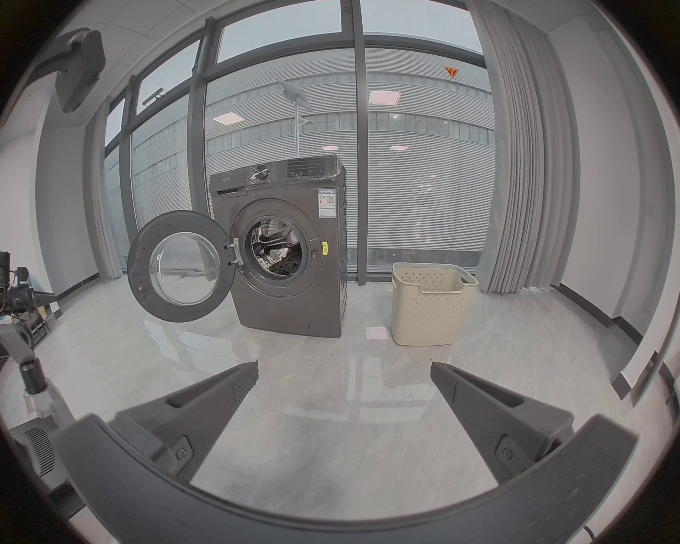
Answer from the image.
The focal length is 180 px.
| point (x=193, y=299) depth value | 64 cm |
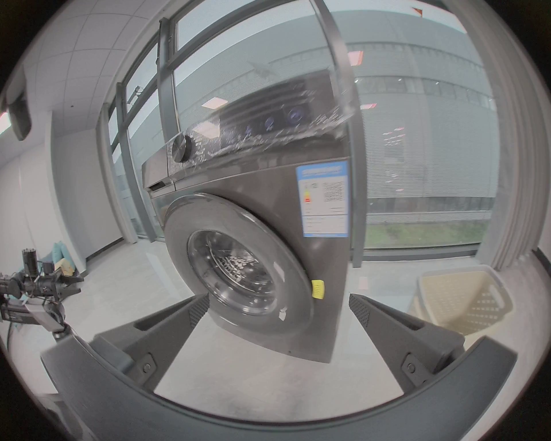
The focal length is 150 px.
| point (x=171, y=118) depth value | 105 cm |
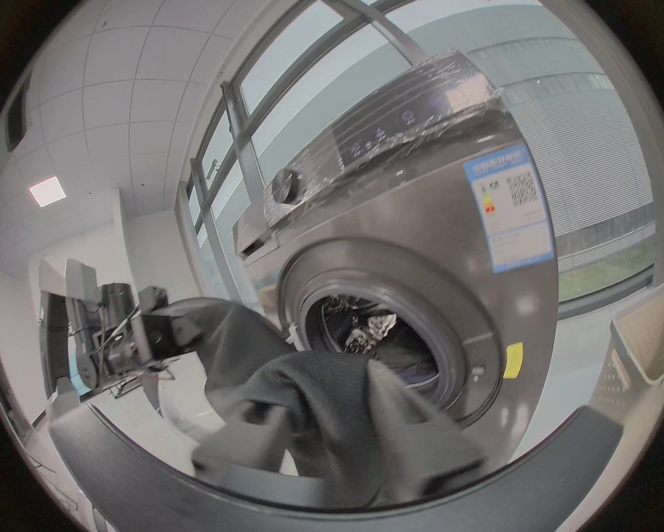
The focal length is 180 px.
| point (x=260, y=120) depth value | 123 cm |
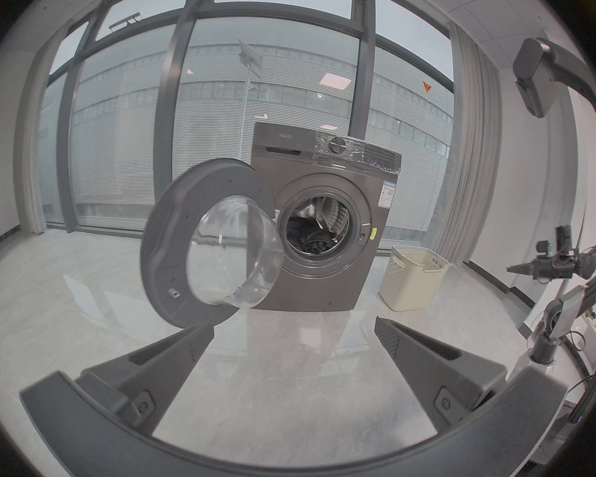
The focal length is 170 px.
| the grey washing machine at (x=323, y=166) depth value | 57 cm |
